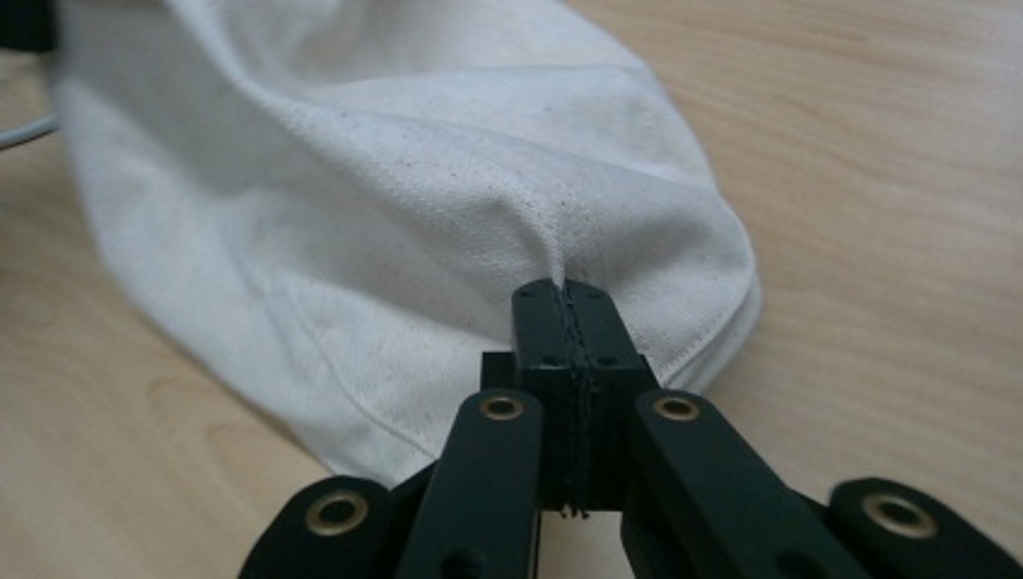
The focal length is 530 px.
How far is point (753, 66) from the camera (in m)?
0.236
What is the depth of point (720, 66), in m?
0.237
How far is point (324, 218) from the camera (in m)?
0.165
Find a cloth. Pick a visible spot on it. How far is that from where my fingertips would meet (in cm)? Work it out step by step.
Where the fingertips would meet: pixel (552, 319), depth ~ 11.2 cm
Cloth: pixel (355, 162), depth ~ 14.1 cm
Forward = object depth - fingertip depth = 14.1 - 11.2 = 2.9 cm
Right of the fingertips ~ -5.0 cm
Down from the fingertips ~ -4.0 cm
Distance = sqrt(forward**2 + right**2 + down**2) = sqrt(2.9**2 + (-5.0)**2 + (-4.0)**2) = 7.0 cm
